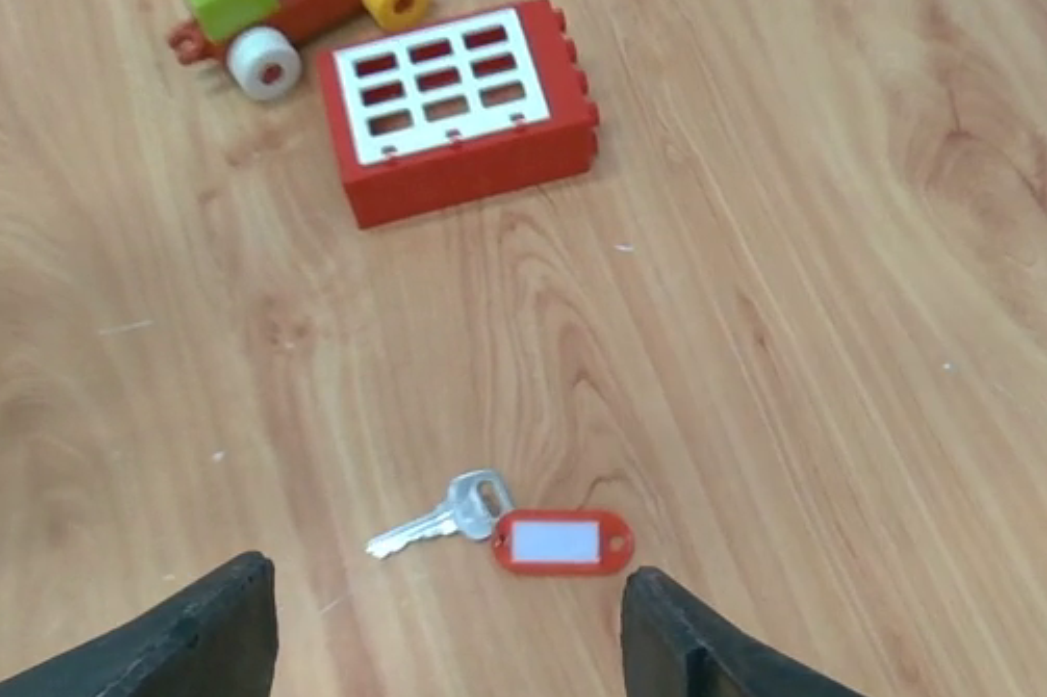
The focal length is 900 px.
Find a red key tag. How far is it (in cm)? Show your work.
Location: (548, 544)
Endpoints: (492, 543), (633, 543)
Span in the image = 633 - 492 = 141 px
Actual span ≈ 4.9 cm
Depth = focal length * actual span / span in the image = 900 * 4.9 / 141 = 31.3 cm
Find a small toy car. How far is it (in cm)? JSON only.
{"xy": [261, 17], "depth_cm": 36.4}
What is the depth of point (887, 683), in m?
0.290
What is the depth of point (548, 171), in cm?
35.3
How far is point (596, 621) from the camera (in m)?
0.304
